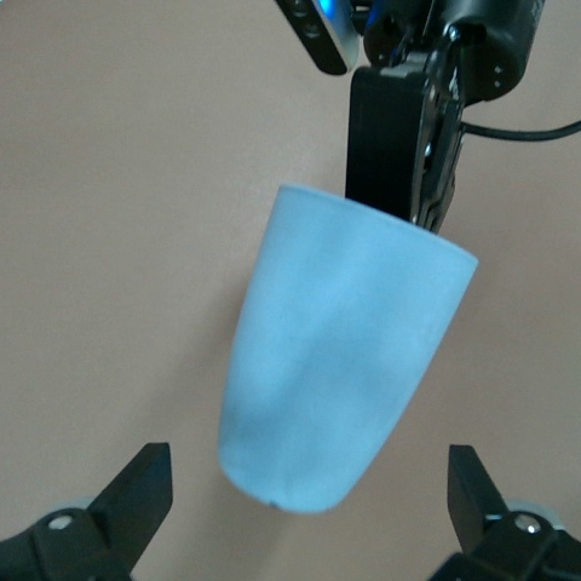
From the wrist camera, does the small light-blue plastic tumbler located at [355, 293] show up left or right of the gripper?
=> Right.
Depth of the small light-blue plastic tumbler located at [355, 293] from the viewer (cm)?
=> 17 cm.
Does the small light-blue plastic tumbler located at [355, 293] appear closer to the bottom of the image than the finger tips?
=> No.
